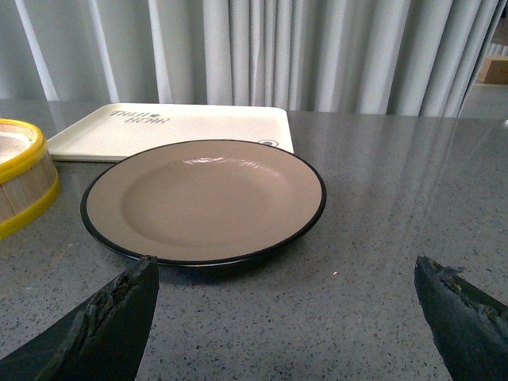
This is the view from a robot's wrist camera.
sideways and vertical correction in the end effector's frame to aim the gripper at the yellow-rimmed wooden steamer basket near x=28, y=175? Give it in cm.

The alignment correction needed for the yellow-rimmed wooden steamer basket near x=28, y=175 in the end effector's frame is 24.3 centimeters to the left and 7.6 centimeters down.

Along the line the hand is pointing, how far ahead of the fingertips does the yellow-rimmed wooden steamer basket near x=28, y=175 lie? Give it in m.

Projected onto the approach axis, the distance from the fingertips to the yellow-rimmed wooden steamer basket near x=28, y=175 comes to 0.215 meters.

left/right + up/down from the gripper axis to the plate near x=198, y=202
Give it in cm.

The sideways and vertical offset from the gripper's axis to the plate near x=198, y=202 is 6.9 centimeters to the left and 11.1 centimeters down.

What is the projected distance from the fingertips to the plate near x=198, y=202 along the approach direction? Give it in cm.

Along the tool axis, the plate near x=198, y=202 sits beyond the tool tip by 21.8 centimeters.

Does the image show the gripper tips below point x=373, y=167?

Yes.

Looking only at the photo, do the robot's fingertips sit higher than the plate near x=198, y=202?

No.

